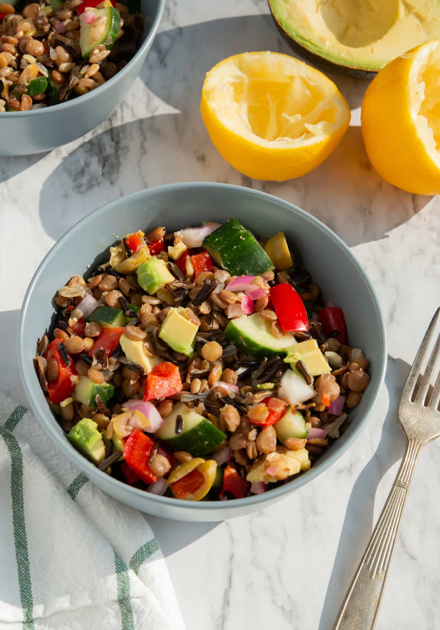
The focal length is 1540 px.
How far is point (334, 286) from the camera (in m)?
0.589
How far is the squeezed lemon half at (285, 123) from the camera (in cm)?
62.7
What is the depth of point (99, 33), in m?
0.625
